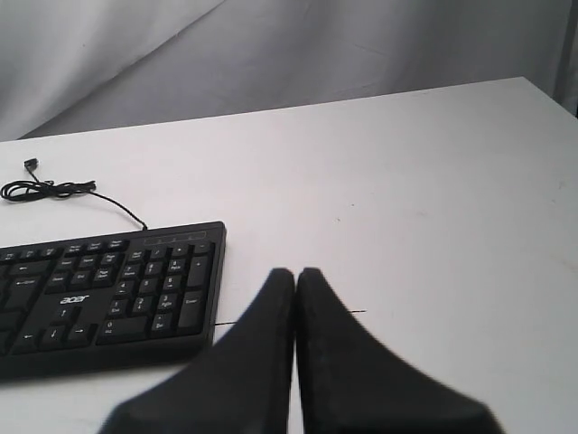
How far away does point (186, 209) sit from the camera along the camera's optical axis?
0.485m

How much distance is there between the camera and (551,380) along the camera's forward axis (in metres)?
0.276

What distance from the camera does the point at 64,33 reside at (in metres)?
0.864

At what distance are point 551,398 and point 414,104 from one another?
44.7 centimetres

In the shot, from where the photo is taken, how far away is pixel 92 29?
2.844ft

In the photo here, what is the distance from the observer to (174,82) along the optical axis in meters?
0.943

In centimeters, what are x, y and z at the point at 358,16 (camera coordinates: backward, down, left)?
(-88.5, -35.8, -13.9)

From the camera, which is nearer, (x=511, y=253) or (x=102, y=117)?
(x=511, y=253)

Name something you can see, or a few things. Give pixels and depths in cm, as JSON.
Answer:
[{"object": "keyboard", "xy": [108, 294], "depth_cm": 35.7}]

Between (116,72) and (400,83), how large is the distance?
593mm

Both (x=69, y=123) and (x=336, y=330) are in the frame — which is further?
(x=69, y=123)

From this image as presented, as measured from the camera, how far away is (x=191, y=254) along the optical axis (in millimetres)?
380

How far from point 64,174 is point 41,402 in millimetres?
350

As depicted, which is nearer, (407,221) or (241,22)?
(407,221)

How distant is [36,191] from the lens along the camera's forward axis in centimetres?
54.9

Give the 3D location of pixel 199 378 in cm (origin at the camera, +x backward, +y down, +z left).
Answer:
(-6.4, 2.6, 1.3)

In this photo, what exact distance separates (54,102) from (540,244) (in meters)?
0.930

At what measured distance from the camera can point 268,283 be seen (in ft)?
0.342
